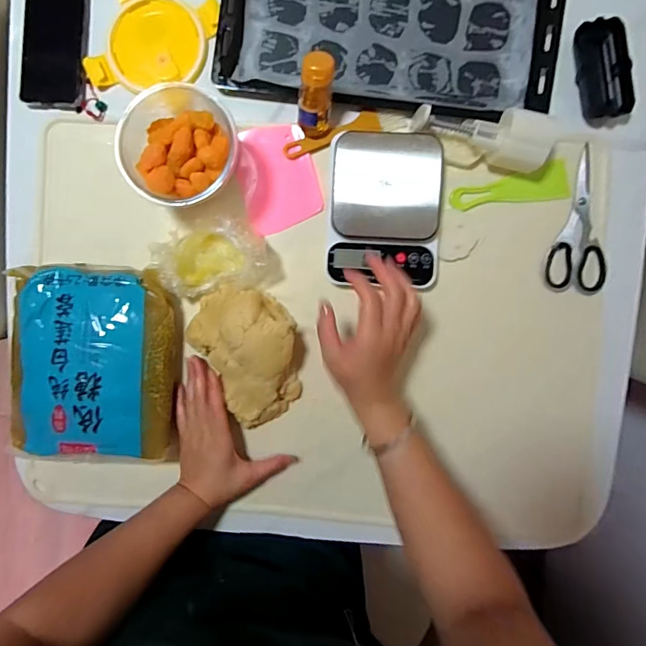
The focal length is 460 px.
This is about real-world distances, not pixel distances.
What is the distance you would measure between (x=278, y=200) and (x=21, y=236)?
0.333 metres

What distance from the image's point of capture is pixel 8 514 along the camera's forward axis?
4.238ft

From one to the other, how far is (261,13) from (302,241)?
0.281 metres

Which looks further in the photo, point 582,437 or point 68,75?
point 582,437

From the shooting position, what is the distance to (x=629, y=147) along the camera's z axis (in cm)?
56.3

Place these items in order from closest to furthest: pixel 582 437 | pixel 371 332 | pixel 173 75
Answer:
pixel 371 332, pixel 173 75, pixel 582 437

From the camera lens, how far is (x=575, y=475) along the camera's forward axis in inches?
25.23

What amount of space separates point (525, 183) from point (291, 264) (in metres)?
0.296

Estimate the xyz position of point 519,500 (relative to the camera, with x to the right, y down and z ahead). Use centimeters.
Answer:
(25.8, 23.2, 68.3)

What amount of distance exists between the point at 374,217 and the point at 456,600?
0.370 meters

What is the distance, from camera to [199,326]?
1.764 feet

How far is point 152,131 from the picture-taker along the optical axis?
458 millimetres

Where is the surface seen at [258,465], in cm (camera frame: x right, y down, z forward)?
(-7.9, 16.2, 54.9)

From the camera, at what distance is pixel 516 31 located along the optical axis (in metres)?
0.532

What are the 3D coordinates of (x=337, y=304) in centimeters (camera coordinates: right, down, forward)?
(1.4, -2.7, 58.0)

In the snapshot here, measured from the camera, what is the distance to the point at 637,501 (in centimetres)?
95.7

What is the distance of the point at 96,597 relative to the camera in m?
0.393

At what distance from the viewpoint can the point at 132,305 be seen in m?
0.504

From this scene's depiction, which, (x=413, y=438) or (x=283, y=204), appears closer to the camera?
(x=413, y=438)

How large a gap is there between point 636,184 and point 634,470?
59.6cm

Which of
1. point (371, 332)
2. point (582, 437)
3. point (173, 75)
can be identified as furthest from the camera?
point (582, 437)

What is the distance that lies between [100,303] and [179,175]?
0.569ft
